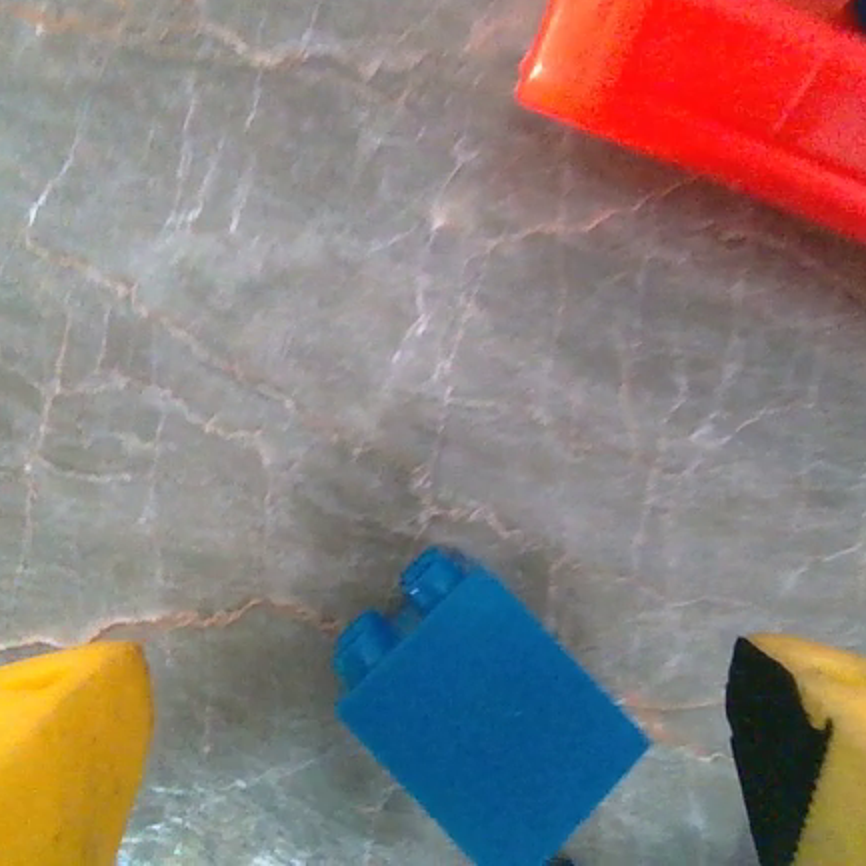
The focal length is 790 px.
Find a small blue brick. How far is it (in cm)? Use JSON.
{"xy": [463, 697], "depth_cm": 11.9}
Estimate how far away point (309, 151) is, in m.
0.16
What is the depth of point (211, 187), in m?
0.16
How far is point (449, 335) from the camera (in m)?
0.16
